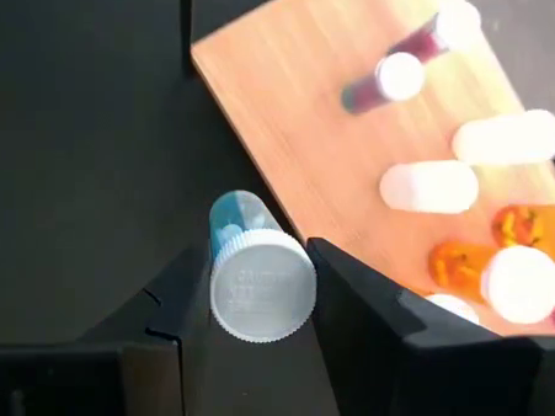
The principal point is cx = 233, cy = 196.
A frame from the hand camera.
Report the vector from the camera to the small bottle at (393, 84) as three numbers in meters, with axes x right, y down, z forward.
(0.093, -0.063, 0.228)
